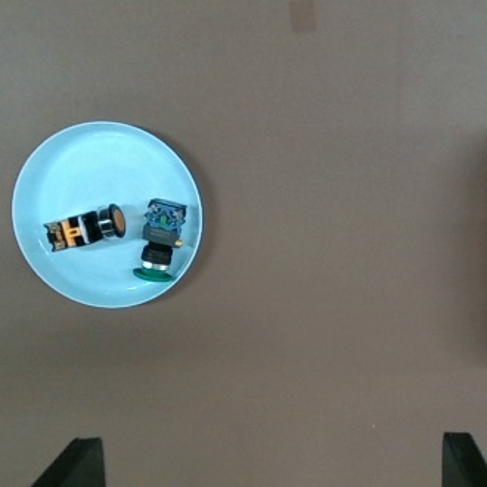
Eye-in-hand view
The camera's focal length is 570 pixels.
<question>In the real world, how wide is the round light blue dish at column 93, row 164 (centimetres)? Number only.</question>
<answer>18.3</answer>
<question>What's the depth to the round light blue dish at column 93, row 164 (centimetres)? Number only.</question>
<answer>56.6</answer>
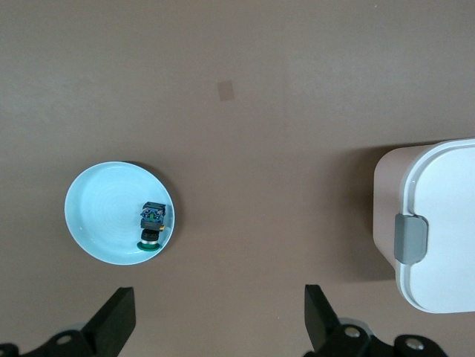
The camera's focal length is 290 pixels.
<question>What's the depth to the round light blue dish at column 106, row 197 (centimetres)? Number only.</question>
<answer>49.5</answer>
